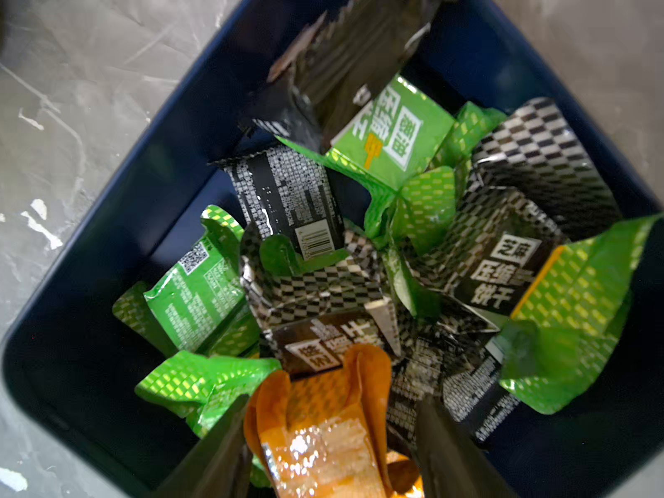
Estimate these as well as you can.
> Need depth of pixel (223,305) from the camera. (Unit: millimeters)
approx. 126 millimeters
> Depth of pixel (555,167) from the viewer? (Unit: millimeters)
approx. 94 millimeters
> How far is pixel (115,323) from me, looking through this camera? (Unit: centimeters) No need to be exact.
approx. 14 centimeters
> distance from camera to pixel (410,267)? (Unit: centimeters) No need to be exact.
approx. 11 centimeters
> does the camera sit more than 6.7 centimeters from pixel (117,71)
yep
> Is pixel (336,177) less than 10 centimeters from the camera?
nope
